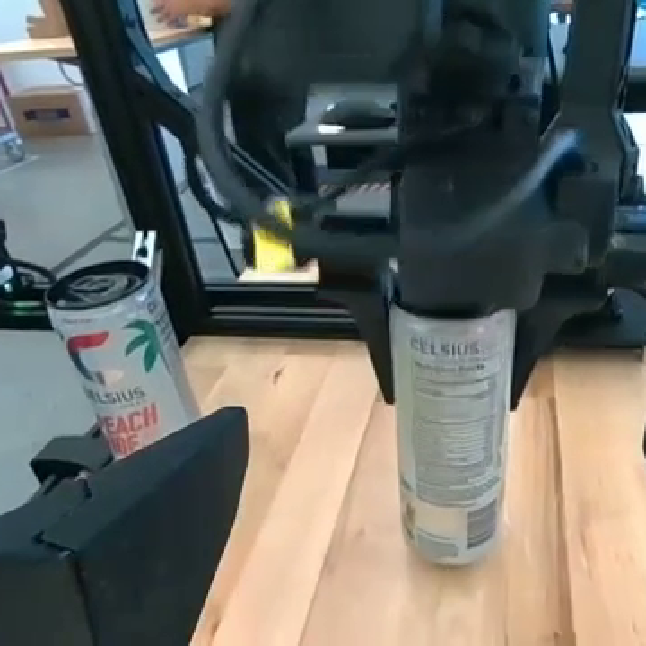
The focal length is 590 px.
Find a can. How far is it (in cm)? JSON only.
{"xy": [449, 350], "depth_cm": 24.9}
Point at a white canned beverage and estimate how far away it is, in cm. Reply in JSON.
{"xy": [106, 302], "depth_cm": 30.4}
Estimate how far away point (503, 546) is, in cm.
33.7
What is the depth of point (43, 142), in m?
4.353
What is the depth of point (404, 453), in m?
0.296
